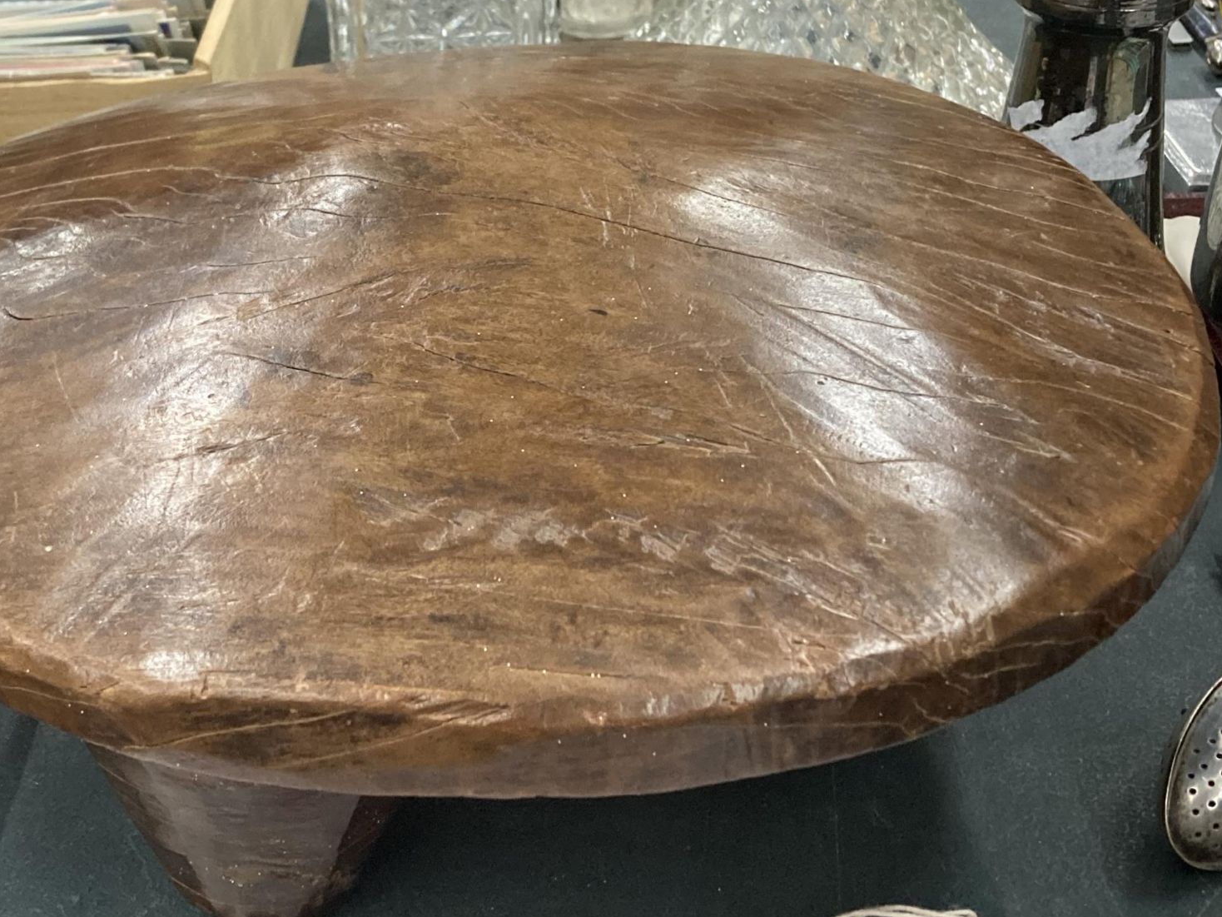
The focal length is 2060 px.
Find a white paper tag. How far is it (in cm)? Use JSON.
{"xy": [1086, 141], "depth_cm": 76.3}
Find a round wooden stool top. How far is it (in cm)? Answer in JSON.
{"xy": [503, 426], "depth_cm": 54.8}
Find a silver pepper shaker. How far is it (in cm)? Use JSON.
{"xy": [1104, 16], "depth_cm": 72.8}
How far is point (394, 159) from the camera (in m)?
0.630
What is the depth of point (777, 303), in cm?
57.8
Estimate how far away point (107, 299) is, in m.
0.589
